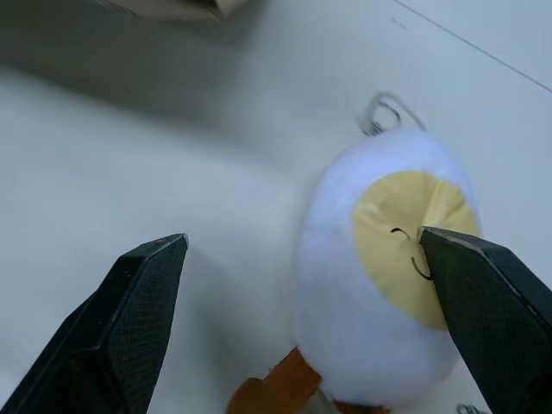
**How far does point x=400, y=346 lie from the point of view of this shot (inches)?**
3.4 inches

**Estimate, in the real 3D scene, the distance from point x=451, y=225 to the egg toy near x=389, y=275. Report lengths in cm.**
3.0 centimeters

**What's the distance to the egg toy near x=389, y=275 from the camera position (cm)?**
9.0 centimeters

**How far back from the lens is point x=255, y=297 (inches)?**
4.3 inches

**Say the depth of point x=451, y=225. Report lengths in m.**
0.104 meters

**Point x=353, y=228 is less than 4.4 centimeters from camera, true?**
no

